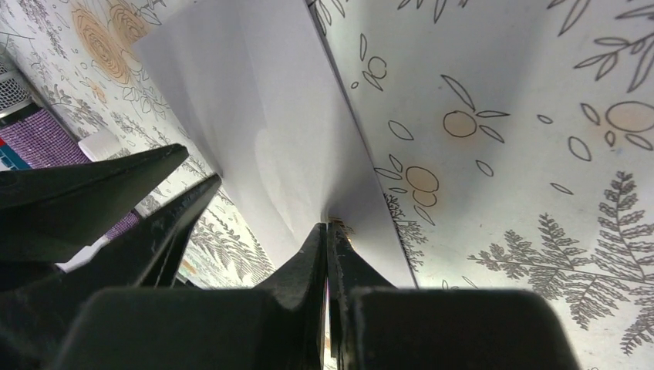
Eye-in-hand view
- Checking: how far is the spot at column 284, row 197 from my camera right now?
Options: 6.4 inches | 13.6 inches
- 6.4 inches
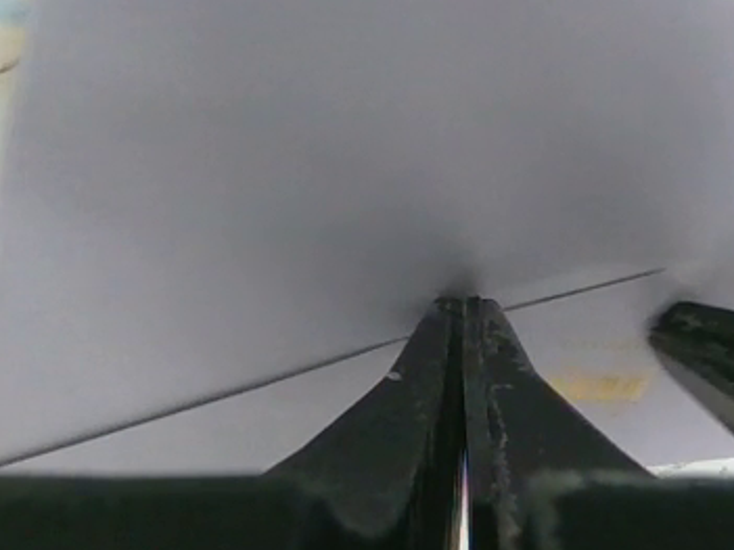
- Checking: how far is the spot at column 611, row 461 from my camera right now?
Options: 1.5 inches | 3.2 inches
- 3.2 inches
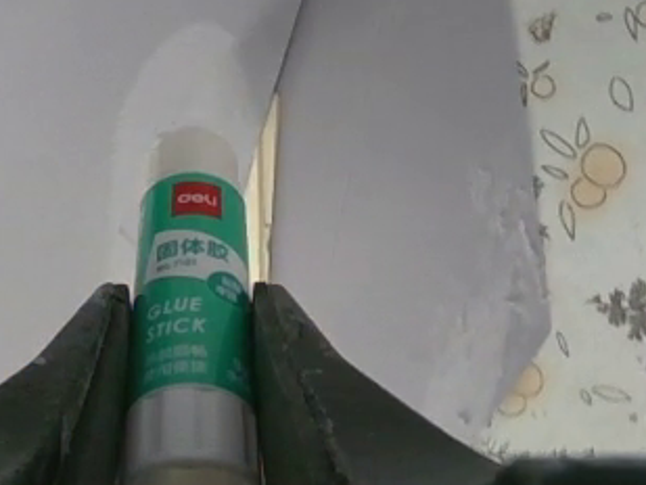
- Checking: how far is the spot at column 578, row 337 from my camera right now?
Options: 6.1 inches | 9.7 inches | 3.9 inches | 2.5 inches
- 9.7 inches
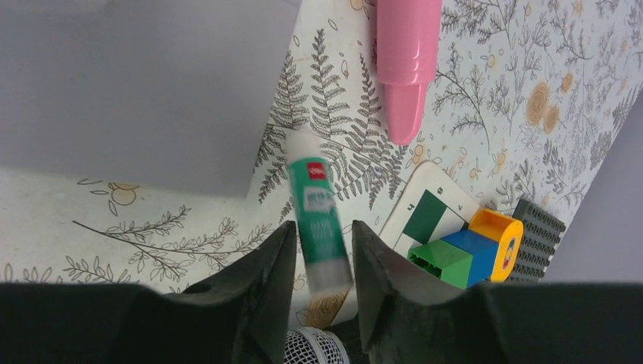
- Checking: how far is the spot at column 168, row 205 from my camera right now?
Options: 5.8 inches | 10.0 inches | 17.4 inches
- 5.8 inches
